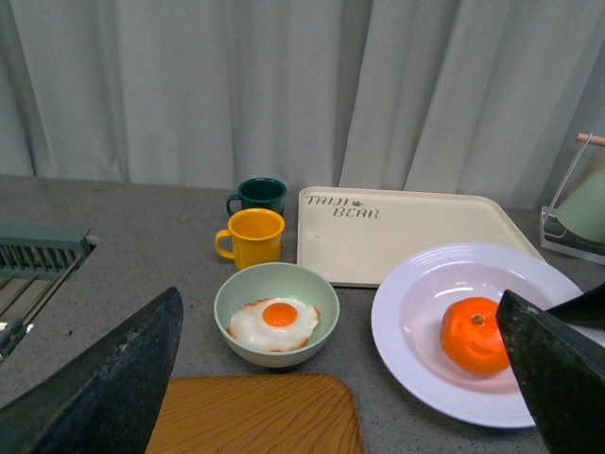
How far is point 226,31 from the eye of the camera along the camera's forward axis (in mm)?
584

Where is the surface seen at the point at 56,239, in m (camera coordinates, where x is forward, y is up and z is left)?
(0.571, -0.011, 0.375)

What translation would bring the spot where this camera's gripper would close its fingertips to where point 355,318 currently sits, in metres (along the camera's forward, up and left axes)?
(0.375, -0.089, -0.058)

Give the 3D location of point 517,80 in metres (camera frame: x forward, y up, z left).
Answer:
(0.597, 0.242, -0.344)

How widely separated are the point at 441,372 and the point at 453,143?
0.415 meters

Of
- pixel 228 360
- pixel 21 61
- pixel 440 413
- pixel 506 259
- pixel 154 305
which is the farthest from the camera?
pixel 21 61

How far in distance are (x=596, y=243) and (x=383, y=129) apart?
1.322 feet

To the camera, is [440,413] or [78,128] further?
[78,128]

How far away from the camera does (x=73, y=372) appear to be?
0.220 ft

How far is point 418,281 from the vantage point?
0.468 m

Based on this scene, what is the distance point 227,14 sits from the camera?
0.570m

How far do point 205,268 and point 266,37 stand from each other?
367 mm

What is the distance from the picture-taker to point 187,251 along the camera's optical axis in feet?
1.869

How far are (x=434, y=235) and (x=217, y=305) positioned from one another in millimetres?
394

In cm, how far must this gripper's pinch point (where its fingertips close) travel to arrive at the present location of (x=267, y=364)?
29.5

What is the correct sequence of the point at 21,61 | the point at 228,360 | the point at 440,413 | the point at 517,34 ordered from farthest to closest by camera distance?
the point at 21,61, the point at 517,34, the point at 228,360, the point at 440,413

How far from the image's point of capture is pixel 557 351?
7.8 cm

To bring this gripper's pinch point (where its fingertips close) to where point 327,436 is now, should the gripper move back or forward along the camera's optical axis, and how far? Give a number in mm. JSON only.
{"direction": "forward", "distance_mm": 229}

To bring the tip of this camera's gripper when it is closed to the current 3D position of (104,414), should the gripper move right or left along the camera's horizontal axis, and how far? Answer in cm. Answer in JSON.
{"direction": "left", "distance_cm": 4.6}

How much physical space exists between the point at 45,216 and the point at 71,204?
45 millimetres

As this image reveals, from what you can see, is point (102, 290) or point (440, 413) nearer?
point (440, 413)

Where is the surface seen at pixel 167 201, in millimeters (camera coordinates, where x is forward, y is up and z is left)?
(691, 56, 246)

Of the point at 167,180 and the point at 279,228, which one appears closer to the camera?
the point at 279,228

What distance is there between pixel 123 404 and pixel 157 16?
64.5 cm

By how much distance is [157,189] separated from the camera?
0.728m

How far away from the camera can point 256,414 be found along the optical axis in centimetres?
34.4

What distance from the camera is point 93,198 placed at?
2.263 ft
